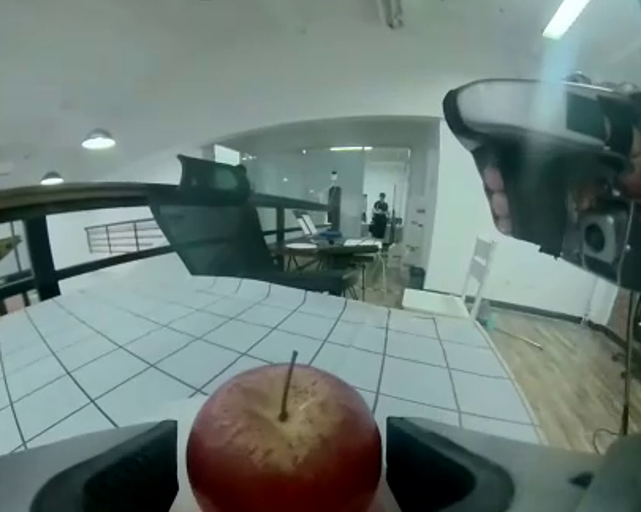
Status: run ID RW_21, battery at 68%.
1. Distance, the apple at 287,452 to point 418,394?
~0.6 ft
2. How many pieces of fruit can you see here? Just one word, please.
One
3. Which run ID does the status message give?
The run ID is RW_21.
4. How far off is point 263,124 from whoever took this picture?
~9.6 ft
5. Depth reading at point 258,124?
~9.7 ft
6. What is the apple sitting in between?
The apple is between the two dark-tipped jaws of the gripper.
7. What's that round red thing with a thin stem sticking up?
It's a red apple.
8. Which has the larger distance to the camera, point 409,271 or the apple at 287,452?
point 409,271
